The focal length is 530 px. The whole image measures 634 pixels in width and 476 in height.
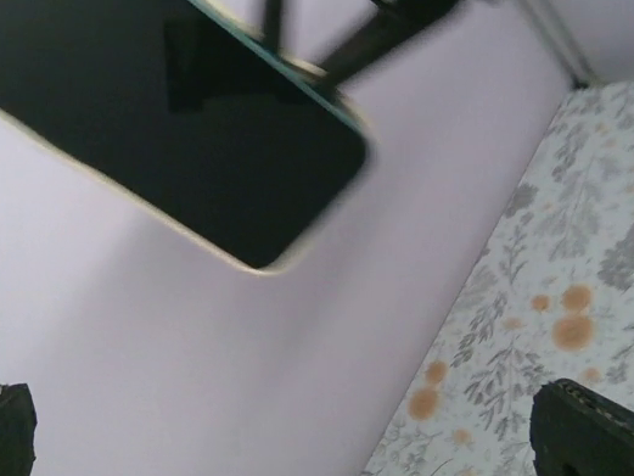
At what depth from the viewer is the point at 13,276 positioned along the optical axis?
42.5 cm

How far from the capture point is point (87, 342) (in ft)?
1.508

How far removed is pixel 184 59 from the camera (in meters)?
0.169

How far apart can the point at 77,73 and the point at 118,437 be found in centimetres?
40.9

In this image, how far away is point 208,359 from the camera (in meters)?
0.524

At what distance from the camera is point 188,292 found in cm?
50.8

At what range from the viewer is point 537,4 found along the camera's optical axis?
0.744 meters

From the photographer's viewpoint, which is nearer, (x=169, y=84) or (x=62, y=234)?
(x=169, y=84)

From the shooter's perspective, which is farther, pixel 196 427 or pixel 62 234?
pixel 196 427

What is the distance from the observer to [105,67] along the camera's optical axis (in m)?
0.166

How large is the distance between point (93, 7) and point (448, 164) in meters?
0.582

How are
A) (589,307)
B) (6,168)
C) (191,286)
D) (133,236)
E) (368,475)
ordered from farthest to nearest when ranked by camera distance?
1. (368,475)
2. (589,307)
3. (191,286)
4. (133,236)
5. (6,168)

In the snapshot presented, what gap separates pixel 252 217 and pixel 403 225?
47.0 centimetres

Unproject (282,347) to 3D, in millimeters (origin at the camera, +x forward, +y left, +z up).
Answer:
(569, 38, -117)

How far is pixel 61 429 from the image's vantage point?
451mm

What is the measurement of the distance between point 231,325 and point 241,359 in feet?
0.126

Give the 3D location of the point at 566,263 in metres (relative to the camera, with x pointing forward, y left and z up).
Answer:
(0.613, -0.277, -0.028)

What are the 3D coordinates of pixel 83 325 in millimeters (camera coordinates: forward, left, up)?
(457, 210, -79)

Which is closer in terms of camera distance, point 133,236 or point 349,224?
point 133,236

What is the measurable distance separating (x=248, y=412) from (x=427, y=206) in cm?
32.7

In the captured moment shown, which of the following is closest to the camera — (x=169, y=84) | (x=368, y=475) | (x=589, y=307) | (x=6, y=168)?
(x=169, y=84)

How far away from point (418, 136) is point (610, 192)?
0.742 feet

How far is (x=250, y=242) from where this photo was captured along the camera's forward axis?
20.4cm
